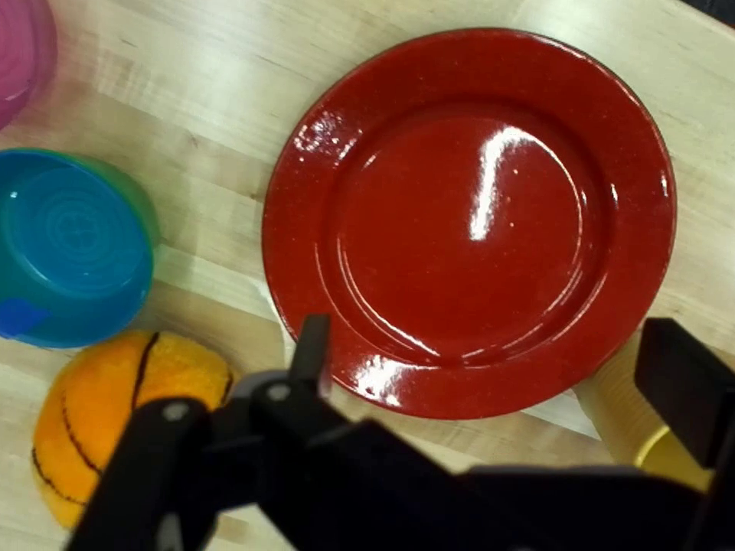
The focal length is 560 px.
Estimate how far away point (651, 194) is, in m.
0.352
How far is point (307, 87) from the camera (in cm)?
34.0
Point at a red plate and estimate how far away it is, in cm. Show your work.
Location: (470, 205)
Opposite edges: (340, 81), (600, 362)
Span in pixels = √((600 - 340)² + (362 - 81)²) = 383 px
Actual span ≈ 25.4 cm
Distance = focal length · actual span / span in pixels = 560 · 25.4 / 383 = 37.1 cm
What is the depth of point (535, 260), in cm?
38.1
